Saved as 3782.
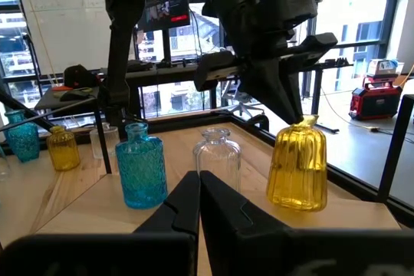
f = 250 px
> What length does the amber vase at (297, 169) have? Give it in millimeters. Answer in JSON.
{"answer_mm": 104}
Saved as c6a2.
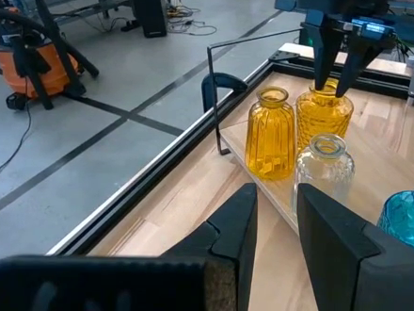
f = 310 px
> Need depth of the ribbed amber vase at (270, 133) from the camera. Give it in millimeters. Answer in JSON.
{"answer_mm": 359}
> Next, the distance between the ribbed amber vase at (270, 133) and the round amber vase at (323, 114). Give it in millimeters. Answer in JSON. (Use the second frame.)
{"answer_mm": 65}
